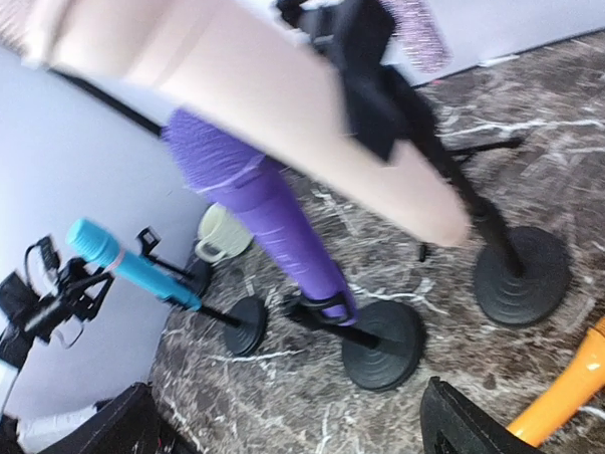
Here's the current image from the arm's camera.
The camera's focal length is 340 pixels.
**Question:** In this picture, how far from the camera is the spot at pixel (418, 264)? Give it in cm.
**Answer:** The depth is 41.1 centimetres.

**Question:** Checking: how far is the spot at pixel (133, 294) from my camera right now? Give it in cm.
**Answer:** Approximately 85.7 centimetres.

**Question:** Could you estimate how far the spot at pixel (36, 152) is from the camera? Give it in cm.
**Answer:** Roughly 70.2 centimetres from the viewpoint.

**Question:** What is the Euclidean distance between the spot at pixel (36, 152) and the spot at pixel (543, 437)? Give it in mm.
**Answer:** I get 1096 millimetres.

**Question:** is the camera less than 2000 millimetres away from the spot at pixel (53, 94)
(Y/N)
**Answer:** Y.

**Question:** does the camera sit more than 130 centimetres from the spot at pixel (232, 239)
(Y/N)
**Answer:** N.

